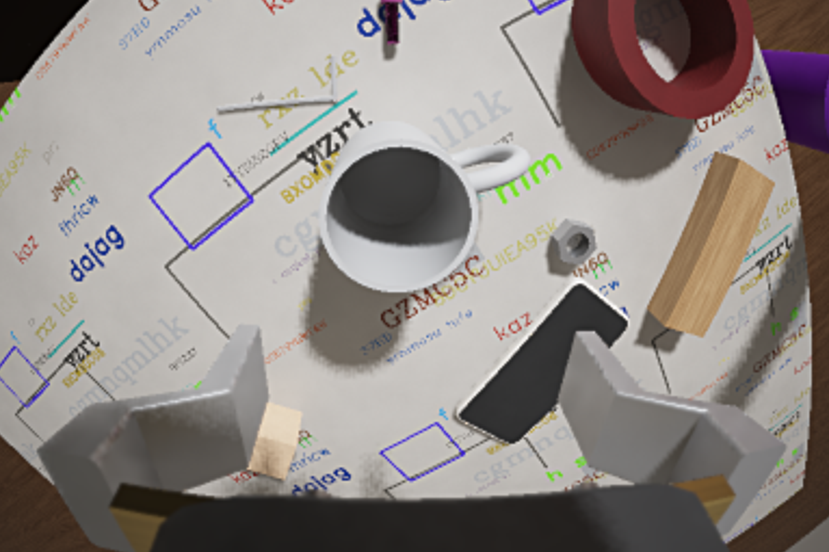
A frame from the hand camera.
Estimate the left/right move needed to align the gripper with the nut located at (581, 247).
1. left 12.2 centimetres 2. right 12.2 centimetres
2
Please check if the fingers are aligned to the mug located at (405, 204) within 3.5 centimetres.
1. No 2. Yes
2
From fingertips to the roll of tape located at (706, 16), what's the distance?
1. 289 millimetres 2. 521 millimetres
1
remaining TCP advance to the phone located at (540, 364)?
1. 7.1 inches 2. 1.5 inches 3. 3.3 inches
1
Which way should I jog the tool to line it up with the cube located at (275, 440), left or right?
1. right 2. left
2
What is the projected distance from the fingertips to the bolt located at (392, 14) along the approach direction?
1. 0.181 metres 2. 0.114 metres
1
